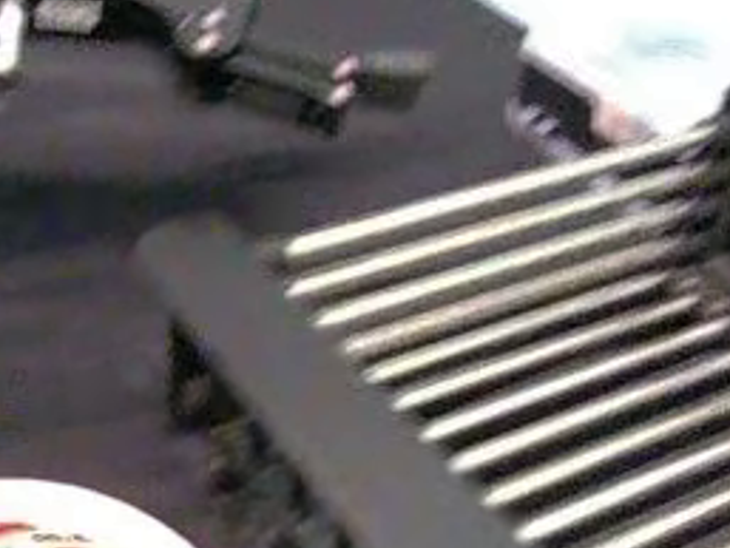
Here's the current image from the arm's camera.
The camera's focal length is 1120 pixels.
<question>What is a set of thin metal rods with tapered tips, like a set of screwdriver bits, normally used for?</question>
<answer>Such bits are normally used for turning screws.</answer>
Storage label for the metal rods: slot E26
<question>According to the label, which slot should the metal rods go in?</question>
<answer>Slot E26</answer>
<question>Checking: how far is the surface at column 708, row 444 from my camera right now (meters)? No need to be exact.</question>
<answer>0.39</answer>
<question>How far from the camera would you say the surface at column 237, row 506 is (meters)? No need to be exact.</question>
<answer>0.34</answer>
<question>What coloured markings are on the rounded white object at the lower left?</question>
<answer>Red and dark markings</answer>
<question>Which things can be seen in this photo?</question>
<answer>There is a row of thin metal rods, a long dark grey bar, a rounded white object with a red mark, a pale object in a top corner, and some small dark items on a dark surface.</answer>
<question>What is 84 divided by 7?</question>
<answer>12</answer>
